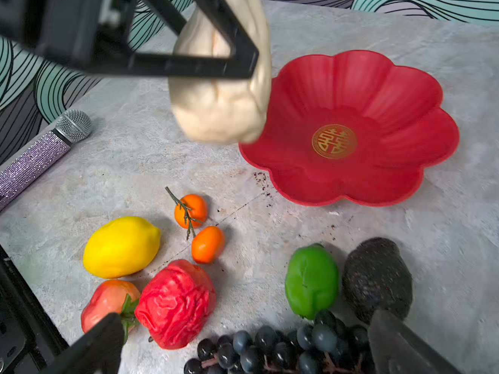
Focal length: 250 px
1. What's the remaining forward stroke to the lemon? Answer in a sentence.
The approach depth from the fingertips to the lemon is about 15.7 cm.
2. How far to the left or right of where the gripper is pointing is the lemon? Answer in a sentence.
The side-to-side move that centers the gripper on the lemon is 13.1 cm to the left.
